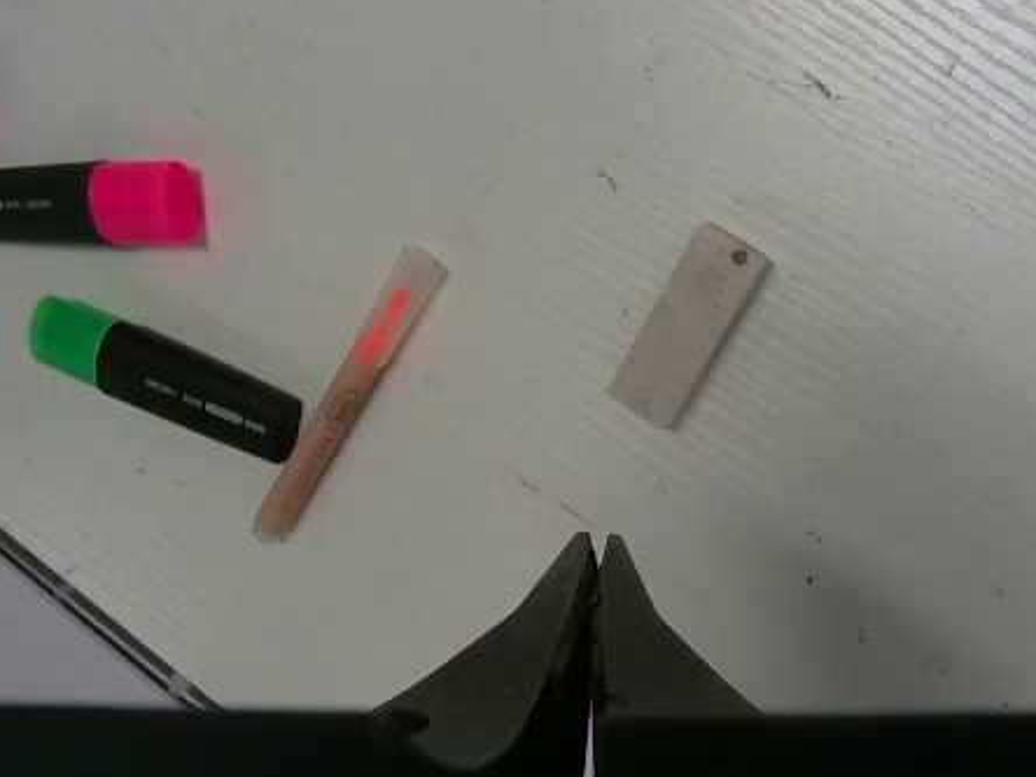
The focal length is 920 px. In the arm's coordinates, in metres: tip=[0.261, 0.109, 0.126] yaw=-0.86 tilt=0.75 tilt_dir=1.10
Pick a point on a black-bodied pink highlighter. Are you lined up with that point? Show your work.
Black-bodied pink highlighter: pixel (71, 204)
Going straight down, the gripper lands at: (750, 434)
Offset right in the picture ~ -0.228 m
Offset up in the picture ~ 0.065 m
Picture right, in the arm's axes = (cos(yaw), sin(yaw)) = (cos(-0.86), sin(-0.86)) = (0.652, -0.758)
Picture up, in the arm's axes = (-sin(yaw), cos(yaw)) = (0.758, 0.652)
Move = offset right * picture right + offset up * picture up = -0.228 * (0.652, -0.758) + 0.065 * (0.758, 0.652) = (-0.099, 0.215) m
New position = tip + move = (0.261, 0.109) + (-0.099, 0.215) = (0.162, 0.324) m
Length of the move = sqrt((-0.099)**2 + 0.215**2) = 0.237 m
Lined up (within 0.02 m)? 0.237 >= 0.02, so no
